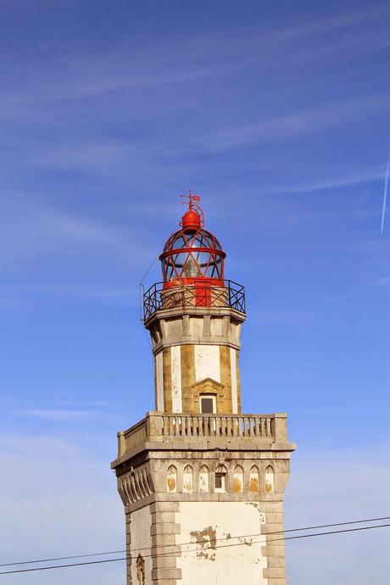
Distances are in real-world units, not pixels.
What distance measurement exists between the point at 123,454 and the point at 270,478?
5.81 m

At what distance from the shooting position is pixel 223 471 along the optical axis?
142 ft

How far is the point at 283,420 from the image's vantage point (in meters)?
44.1

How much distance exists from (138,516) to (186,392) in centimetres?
478

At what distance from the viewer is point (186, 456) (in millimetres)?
42969

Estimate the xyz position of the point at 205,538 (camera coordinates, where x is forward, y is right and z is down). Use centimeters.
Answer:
(4244, 36, 840)

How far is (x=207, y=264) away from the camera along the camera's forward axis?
4700cm

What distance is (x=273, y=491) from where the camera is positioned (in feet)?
143

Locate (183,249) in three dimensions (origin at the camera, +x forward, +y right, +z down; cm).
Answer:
(4703, -43, -162)

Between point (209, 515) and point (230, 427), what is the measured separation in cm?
317

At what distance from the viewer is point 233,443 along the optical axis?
4338 centimetres

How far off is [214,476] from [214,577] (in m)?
3.43

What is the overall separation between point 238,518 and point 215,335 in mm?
6890

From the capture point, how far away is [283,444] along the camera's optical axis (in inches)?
1724

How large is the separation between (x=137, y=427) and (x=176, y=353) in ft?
10.3

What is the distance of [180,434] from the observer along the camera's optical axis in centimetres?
4325

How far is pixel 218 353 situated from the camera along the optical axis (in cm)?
4578

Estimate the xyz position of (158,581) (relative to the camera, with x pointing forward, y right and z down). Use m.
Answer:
(41.91, -1.24, 9.72)
